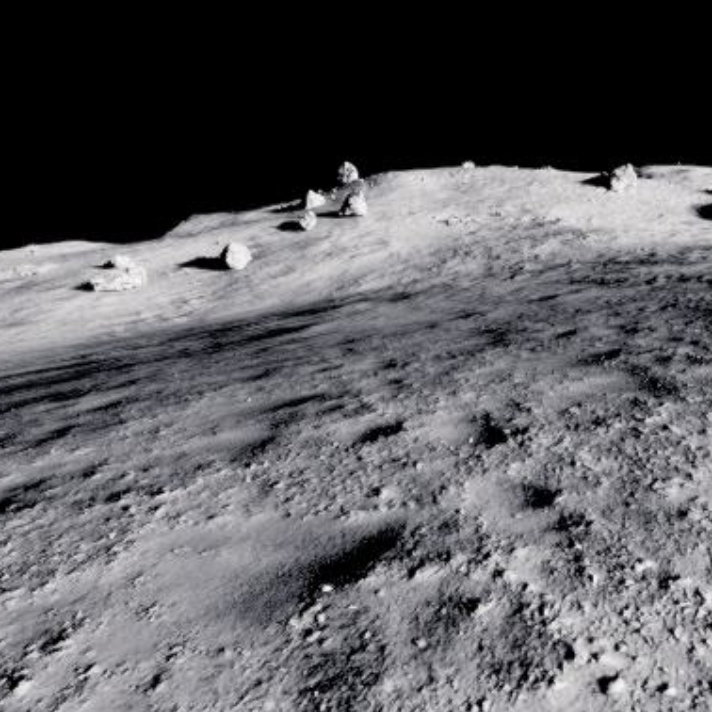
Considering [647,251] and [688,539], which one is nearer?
[688,539]

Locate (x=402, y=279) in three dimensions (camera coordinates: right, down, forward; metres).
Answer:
(2.99, -4.79, 38.74)

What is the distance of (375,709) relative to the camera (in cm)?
226

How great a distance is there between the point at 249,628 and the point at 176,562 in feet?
2.93

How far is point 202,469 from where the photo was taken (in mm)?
5112

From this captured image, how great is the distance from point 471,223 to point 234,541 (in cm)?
5772

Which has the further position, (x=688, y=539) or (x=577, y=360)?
(x=577, y=360)

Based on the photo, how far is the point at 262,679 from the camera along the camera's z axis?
248cm

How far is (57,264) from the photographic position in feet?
175

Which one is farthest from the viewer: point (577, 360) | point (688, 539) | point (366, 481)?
point (577, 360)

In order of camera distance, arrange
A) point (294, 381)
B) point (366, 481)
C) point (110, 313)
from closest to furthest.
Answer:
point (366, 481) → point (294, 381) → point (110, 313)

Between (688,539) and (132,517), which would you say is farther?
(132,517)

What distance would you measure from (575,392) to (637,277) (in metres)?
17.0

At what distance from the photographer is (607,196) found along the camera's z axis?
70.0 m

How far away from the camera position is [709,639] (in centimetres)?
246

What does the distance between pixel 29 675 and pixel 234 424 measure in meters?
3.98

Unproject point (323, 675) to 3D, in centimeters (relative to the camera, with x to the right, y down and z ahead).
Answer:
(-14, 134, 247)

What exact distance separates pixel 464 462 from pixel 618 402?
212 centimetres

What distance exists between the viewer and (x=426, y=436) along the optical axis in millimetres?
5429

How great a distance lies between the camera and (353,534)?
12.0ft

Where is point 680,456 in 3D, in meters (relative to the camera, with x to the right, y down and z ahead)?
(2.39, 0.75, 4.35)

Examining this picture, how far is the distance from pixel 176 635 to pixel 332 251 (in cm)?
4896

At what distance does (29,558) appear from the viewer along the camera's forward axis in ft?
12.3
